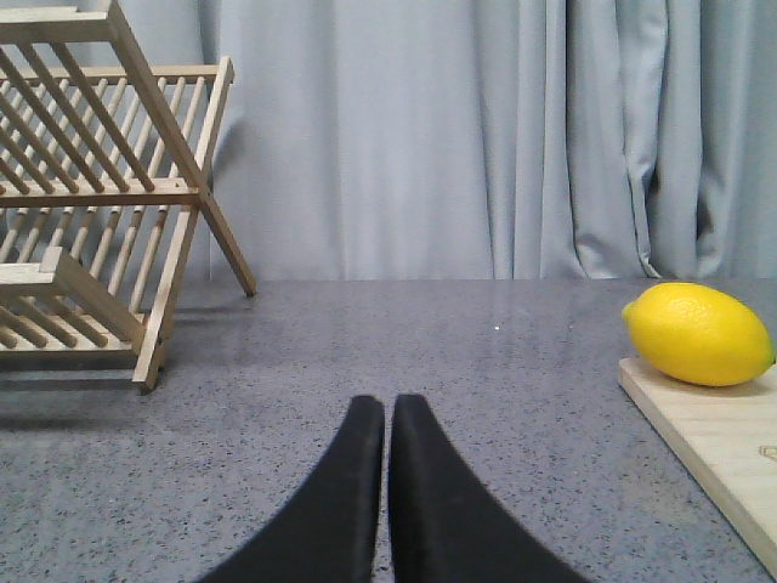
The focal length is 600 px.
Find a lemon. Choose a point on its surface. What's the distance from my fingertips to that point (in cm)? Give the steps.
Where the fingertips would meet: pixel (387, 437), depth ≈ 11.6 cm
Lemon: pixel (688, 328), depth ≈ 37.7 cm
Forward = object depth − fingertip depth = 37.7 − 11.6 = 26.1 cm
Right of the fingertips ≈ 18.8 cm
Down from the fingertips ≈ 0.5 cm
Straight-line distance = √(forward² + right² + down²) = √(26.1² + 18.8² + 0.5²) = 32.2 cm
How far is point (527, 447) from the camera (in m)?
0.361
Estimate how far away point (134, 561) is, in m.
0.272
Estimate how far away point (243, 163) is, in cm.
75.4
